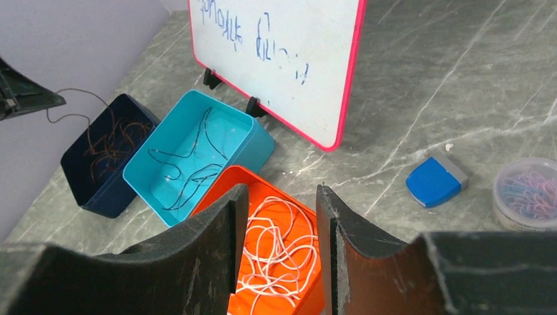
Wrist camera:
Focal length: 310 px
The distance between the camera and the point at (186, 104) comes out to twenty-one inches.
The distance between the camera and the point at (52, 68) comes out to twenty-eight inches.
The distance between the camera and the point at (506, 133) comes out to thirteen inches.
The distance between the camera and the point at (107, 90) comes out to thirty-two inches.
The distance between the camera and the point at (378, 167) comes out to fifteen inches.
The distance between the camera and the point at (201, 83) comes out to twenty-five inches.
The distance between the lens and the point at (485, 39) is fifteen inches.
